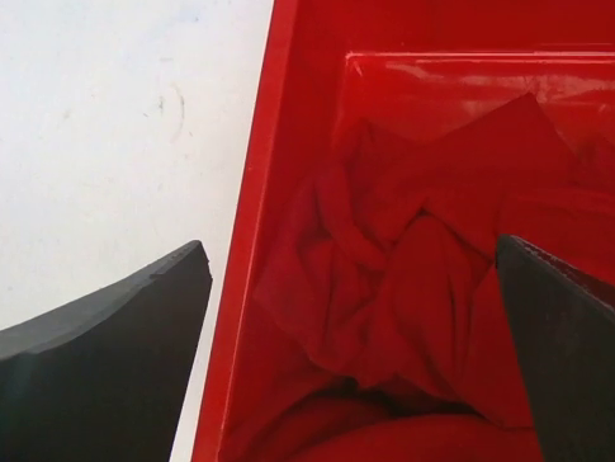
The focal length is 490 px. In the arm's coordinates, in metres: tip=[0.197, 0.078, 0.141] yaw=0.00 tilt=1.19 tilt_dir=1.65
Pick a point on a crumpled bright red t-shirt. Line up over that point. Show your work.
Crumpled bright red t-shirt: at (444, 246)
Going straight down, the gripper lands at: (388, 279)
Offset right in the picture ≈ 0.025 m
Offset up in the picture ≈ 0.015 m
Picture right, in the arm's axes = (cos(yaw), sin(yaw)) = (cos(0.00), sin(0.00)) = (1.000, 0.000)
Picture up, in the arm's axes = (-sin(yaw), cos(yaw)) = (0.000, 1.000)
Move = offset right * picture right + offset up * picture up = 0.025 * (1.000, 0.000) + 0.015 * (0.000, 1.000) = (0.025, 0.015) m
New position = tip + move = (0.197, 0.078) + (0.025, 0.015) = (0.222, 0.093) m
Length of the move = sqrt(0.025^2 + 0.015^2) = 0.029 m
Already lined up (within 0.02 m)? 0.029 >= 0.02, so no
